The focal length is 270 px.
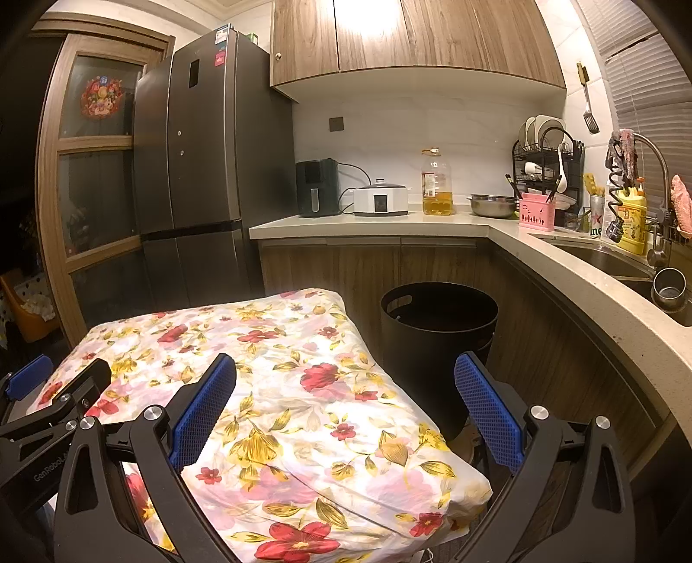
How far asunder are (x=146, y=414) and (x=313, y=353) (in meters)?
0.416

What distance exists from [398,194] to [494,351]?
31.65 inches

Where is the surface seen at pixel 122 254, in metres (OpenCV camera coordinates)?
(-1.229, -0.161, 1.095)

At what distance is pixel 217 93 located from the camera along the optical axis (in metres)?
0.797

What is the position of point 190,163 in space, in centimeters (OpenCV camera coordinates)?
(-66.3, -51.8, 92.8)

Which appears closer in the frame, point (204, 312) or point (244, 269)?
point (204, 312)

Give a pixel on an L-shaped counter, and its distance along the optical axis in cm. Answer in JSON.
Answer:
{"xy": [541, 256], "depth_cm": 45.1}

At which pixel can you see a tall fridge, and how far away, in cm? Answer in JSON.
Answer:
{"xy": [203, 173], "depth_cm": 93.2}

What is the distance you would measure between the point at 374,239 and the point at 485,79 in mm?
1034

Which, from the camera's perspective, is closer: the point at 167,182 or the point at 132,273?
the point at 167,182

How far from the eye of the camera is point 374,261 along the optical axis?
3.410 ft

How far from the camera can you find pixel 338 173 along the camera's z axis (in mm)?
1480

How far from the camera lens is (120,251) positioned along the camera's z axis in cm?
107.1

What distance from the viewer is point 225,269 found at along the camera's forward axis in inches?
41.62

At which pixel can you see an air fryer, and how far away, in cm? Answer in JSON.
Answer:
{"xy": [318, 189], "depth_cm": 127.9}

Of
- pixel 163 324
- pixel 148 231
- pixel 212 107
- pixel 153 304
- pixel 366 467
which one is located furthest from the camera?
pixel 153 304

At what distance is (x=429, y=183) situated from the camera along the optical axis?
1.188m

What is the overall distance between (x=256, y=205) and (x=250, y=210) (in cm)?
5.8

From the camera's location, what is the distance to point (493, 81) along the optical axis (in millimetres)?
896

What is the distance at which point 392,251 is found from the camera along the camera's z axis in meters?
1.010
